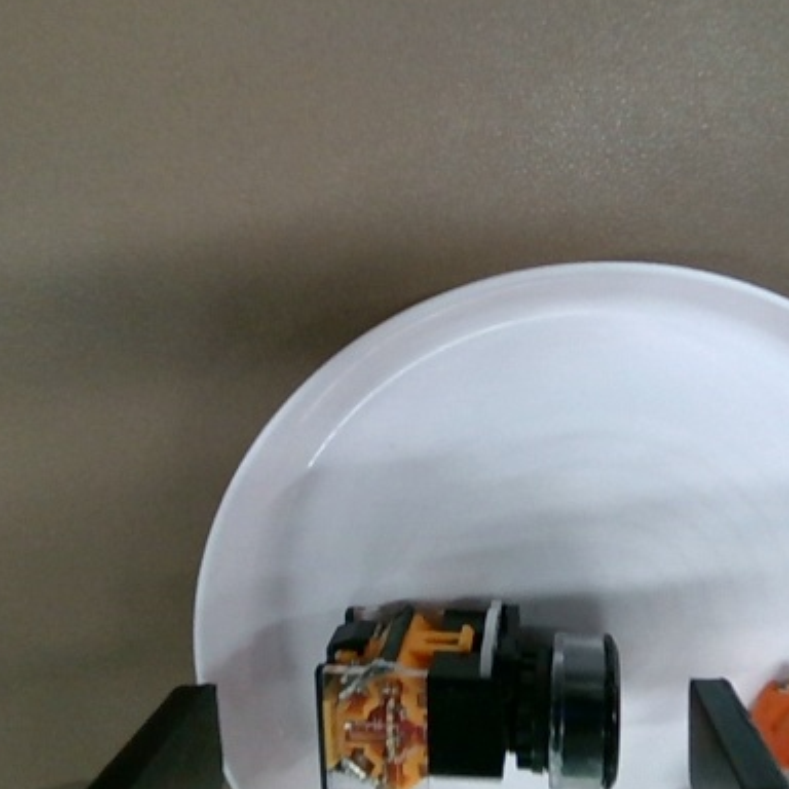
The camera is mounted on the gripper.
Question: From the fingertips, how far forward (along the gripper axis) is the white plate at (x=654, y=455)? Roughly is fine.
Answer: 1 inch

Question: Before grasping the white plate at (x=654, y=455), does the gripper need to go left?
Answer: nope

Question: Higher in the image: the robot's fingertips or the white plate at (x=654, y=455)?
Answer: the white plate at (x=654, y=455)

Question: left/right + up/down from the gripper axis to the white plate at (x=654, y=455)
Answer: right 46 mm; up 45 mm

